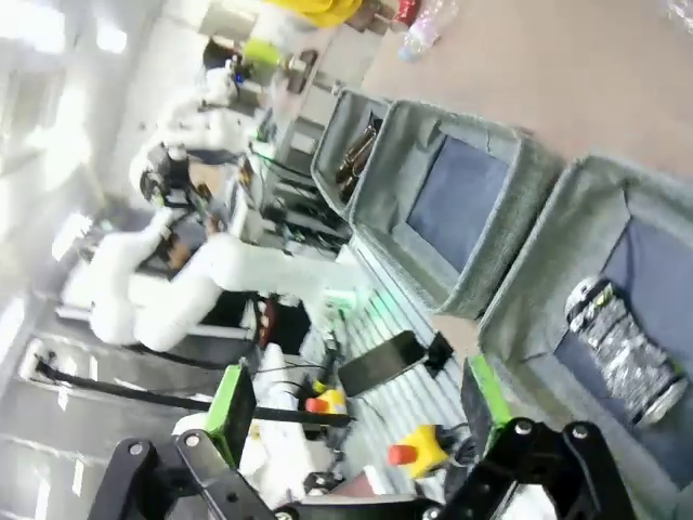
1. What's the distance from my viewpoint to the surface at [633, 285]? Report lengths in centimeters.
28.6
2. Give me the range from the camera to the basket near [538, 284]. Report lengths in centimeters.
35.6
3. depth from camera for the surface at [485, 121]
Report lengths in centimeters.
38.8
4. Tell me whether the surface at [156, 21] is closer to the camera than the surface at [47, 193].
no
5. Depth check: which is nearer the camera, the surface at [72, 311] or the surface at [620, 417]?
surface at [620, 417]
